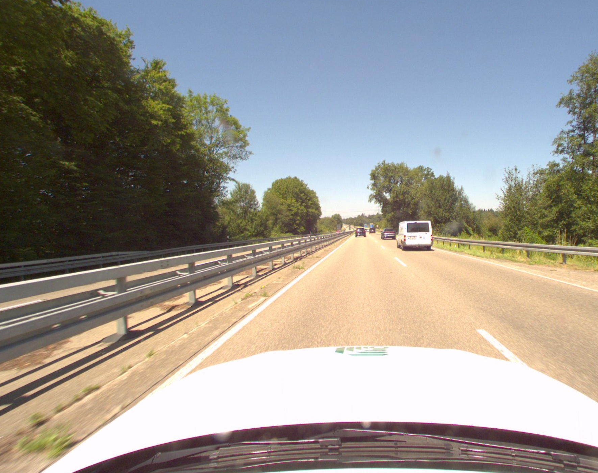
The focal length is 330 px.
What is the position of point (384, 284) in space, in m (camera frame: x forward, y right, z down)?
(8.81, 2.39, 1.29)

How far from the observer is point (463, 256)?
15999 mm

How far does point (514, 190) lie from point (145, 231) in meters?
29.3

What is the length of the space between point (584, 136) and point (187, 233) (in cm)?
3827

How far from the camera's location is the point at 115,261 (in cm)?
2058

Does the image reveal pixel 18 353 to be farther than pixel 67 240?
No

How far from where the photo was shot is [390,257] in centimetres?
1695

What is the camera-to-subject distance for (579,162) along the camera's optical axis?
24567 mm

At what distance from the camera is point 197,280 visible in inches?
269

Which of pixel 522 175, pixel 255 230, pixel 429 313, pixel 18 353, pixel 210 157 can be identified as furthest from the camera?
pixel 255 230

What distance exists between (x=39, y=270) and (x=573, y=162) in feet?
121

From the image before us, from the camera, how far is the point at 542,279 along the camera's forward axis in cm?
837

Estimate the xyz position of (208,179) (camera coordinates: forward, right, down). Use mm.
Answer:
(34209, -8486, -5550)

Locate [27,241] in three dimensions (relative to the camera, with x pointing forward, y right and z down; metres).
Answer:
(17.69, -12.15, 0.17)

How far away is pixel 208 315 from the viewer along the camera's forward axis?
6.47 meters

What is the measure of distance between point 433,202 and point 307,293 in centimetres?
3941

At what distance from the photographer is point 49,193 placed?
59.6 ft

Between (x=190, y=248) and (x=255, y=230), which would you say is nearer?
(x=190, y=248)

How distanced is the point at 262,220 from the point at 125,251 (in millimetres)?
33071

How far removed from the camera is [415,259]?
15.5 m

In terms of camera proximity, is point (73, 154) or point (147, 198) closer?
point (73, 154)

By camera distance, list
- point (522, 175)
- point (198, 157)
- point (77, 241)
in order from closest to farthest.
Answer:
point (77, 241) < point (522, 175) < point (198, 157)

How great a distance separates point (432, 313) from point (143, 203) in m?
22.5
